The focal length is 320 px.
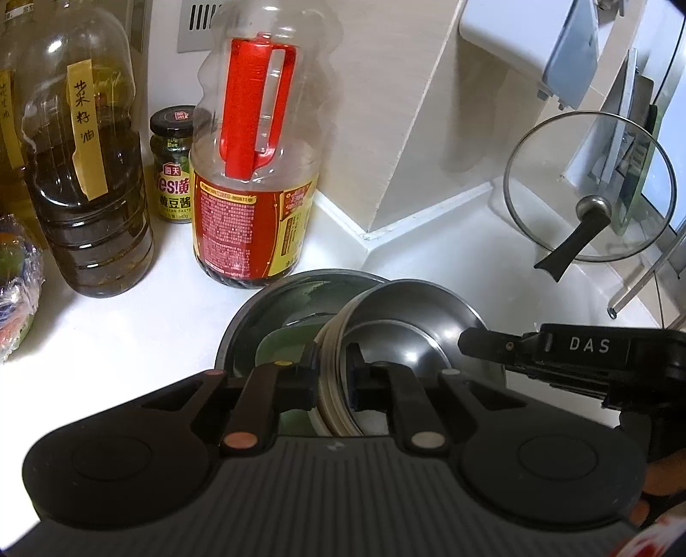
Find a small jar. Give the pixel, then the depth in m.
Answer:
(174, 167), 0.285 m

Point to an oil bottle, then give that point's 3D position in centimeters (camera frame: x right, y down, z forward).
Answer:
(86, 180), at (-17.7, -6.4, 17.0)

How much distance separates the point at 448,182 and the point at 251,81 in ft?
0.942

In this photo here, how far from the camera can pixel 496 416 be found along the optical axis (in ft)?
0.207

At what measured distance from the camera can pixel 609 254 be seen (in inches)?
18.64

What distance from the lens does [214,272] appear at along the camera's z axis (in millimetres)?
289

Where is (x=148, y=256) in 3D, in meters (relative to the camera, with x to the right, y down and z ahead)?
(-0.187, -0.014, 0.281)

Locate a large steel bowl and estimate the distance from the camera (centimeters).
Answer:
(257, 313), 22.7 centimeters

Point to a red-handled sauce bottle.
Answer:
[253,172]

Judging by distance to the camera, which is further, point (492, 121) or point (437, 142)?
point (492, 121)

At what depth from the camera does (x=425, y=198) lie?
0.357 metres

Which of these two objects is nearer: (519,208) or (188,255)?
(188,255)

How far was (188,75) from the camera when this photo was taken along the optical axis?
0.924ft

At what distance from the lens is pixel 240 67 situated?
155mm

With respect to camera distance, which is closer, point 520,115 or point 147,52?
point 147,52

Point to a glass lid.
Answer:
(588, 189)

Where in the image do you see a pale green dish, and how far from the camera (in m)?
(283, 347), 0.228 m

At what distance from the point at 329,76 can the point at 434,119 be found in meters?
0.111

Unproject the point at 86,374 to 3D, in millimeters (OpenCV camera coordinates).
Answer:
(-213, 90, 201)

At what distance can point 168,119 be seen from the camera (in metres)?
0.264

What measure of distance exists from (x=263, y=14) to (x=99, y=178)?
0.159 metres

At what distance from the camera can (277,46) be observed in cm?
15.4

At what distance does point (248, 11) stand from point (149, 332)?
0.871 feet
